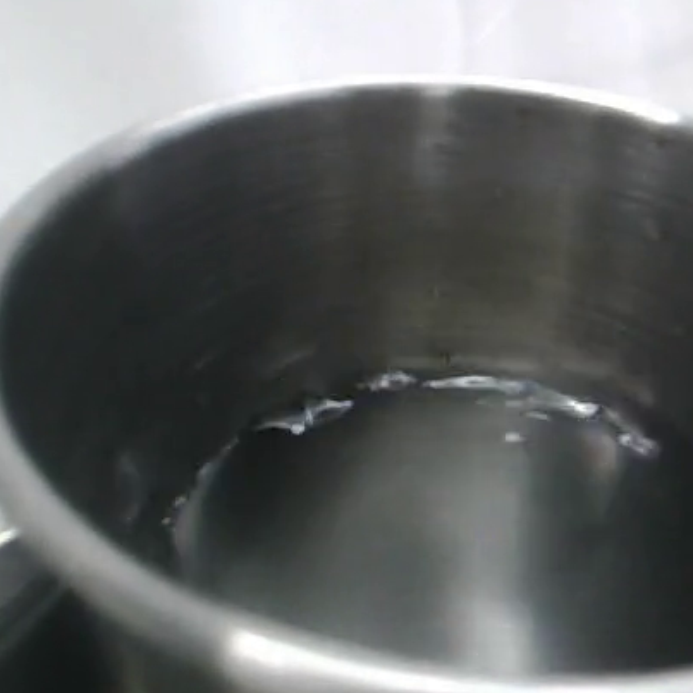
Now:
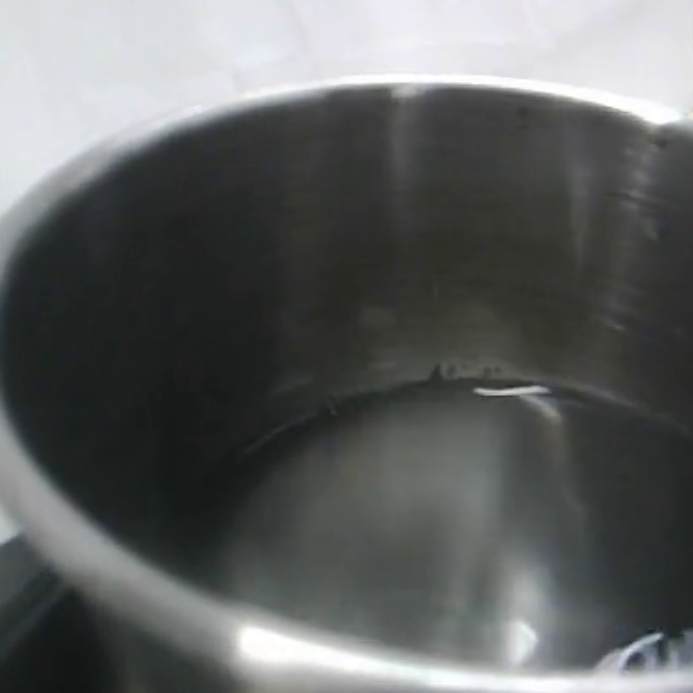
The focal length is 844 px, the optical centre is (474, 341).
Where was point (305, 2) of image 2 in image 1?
out of view
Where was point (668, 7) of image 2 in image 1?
out of view
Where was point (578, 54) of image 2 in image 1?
out of view
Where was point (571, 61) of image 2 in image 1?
out of view
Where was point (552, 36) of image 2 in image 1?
out of view
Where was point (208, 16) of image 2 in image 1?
out of view
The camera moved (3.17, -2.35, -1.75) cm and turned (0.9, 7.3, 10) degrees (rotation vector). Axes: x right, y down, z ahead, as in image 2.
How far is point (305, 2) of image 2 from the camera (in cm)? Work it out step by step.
In image 1: out of view, so can't triangulate
Estimated depth ~ 42.3 cm
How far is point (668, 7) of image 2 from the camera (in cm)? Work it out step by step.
In image 1: out of view, so can't triangulate
Estimated depth ~ 69.8 cm
